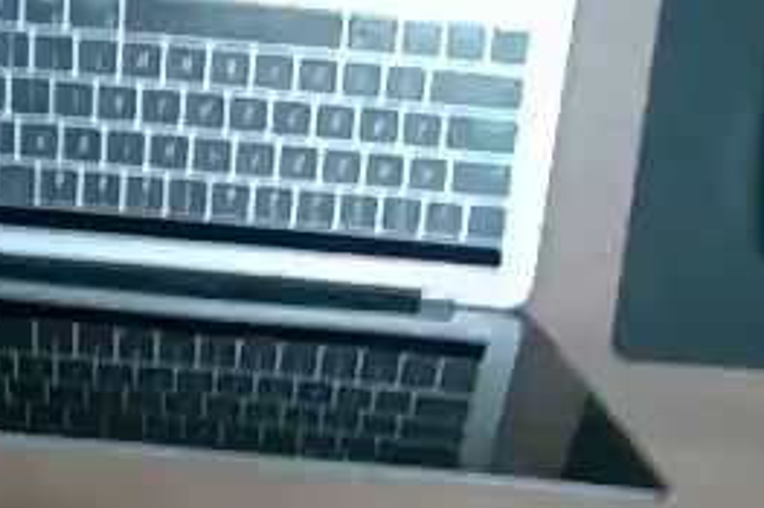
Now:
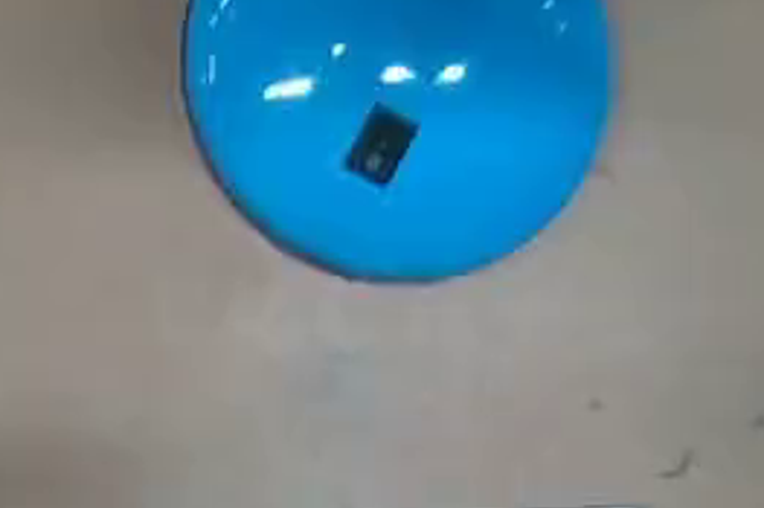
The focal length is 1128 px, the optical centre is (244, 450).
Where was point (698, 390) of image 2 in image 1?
out of view
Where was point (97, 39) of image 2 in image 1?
out of view
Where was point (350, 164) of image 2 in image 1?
out of view
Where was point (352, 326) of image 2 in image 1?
out of view
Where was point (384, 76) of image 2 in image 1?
out of view
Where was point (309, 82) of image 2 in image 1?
out of view
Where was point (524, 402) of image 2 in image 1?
out of view
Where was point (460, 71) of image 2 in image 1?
out of view
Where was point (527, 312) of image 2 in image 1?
out of view
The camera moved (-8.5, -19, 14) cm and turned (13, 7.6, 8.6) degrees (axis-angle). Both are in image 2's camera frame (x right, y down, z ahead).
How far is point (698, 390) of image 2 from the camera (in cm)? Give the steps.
In image 1: out of view, so can't triangulate
Depth: about 38.1 cm
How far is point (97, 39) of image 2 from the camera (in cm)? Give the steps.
In image 1: out of view, so can't triangulate
Depth: about 34.9 cm
